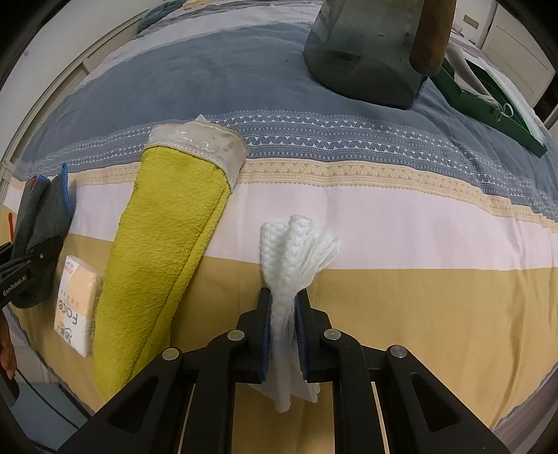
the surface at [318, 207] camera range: 13 cm
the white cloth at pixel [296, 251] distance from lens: 11 cm
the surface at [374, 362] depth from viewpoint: 6 cm
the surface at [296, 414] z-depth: 10 cm
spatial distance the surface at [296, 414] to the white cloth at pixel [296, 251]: 10 cm
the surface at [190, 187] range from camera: 12 cm
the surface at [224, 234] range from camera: 13 cm
